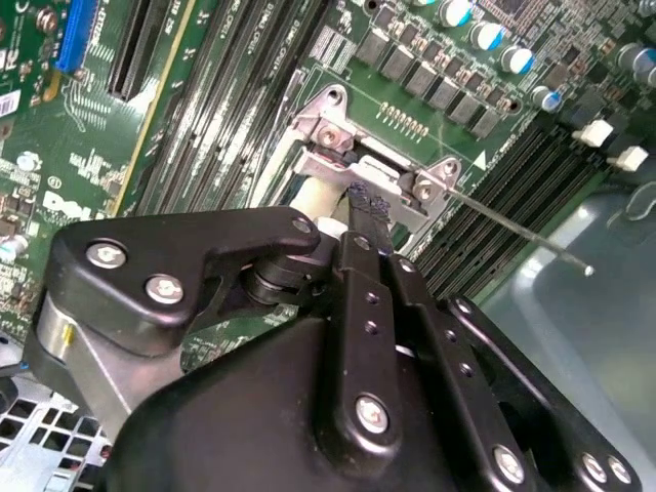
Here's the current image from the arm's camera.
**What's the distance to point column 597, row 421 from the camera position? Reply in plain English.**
Its depth is about 138 mm.

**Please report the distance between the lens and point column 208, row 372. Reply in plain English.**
Close to 64 mm.

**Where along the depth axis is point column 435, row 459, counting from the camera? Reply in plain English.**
About 68 mm from the camera.

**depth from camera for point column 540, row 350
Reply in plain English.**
That's 169 mm.

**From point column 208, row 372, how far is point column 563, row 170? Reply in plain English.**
About 162 mm, straight-line.

